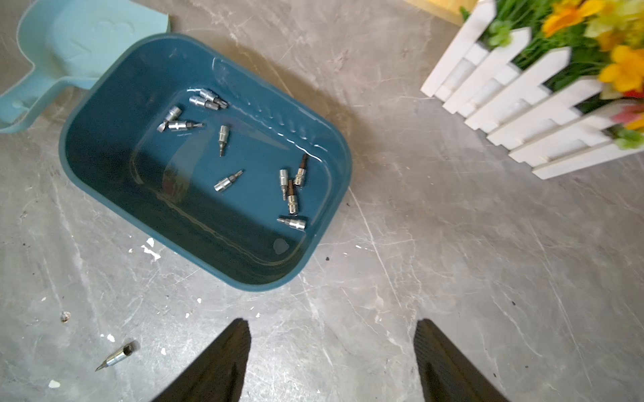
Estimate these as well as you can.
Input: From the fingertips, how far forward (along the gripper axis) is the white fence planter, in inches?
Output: About 8.0 inches.
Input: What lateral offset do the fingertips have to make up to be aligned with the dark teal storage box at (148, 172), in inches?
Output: Left: 8.3 inches.
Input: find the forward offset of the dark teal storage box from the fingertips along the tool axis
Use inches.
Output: About 7.2 inches.
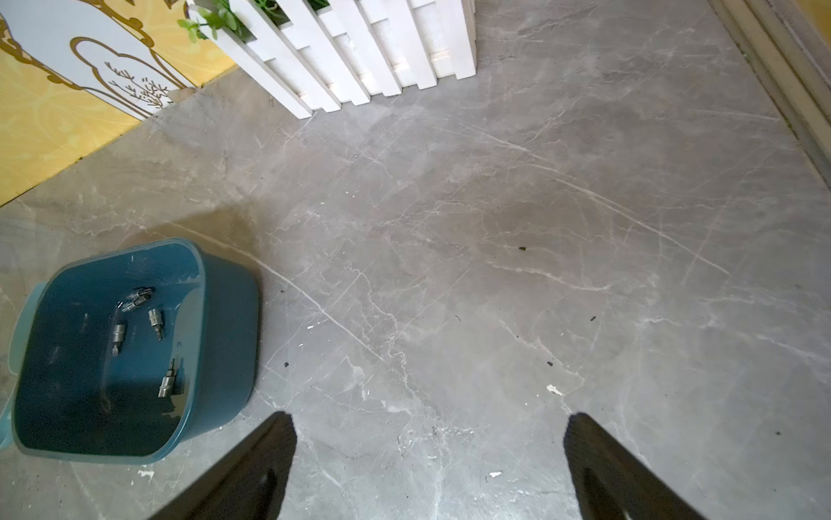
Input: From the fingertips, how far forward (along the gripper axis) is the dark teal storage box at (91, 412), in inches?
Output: About 6.0 inches.
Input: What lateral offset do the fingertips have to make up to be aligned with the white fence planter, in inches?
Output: Left: 2.7 inches.
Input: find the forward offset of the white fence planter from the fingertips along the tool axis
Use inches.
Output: About 9.7 inches.
